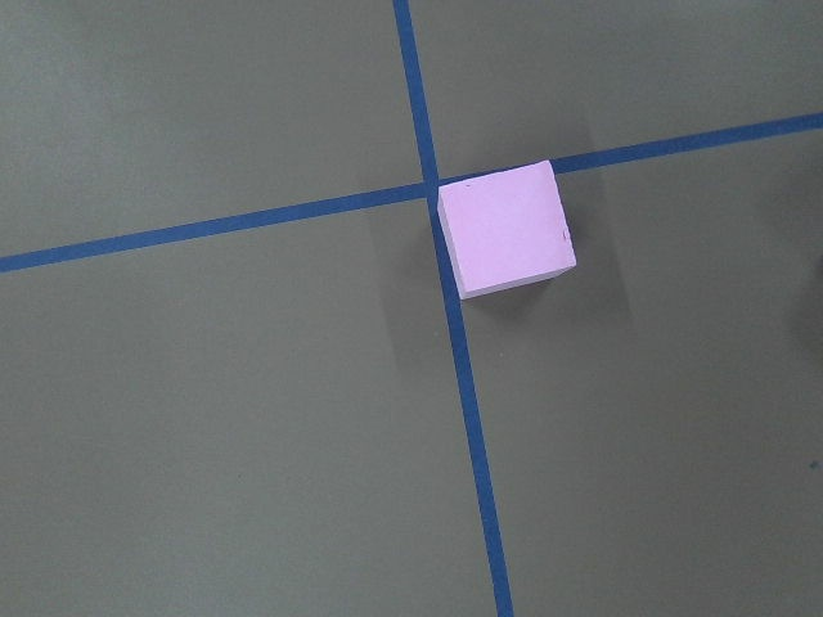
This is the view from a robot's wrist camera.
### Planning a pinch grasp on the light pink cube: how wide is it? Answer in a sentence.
The width across the light pink cube works out to 6.6cm.

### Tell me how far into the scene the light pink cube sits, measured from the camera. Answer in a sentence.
Measured from the camera, the light pink cube is 32.6cm away.

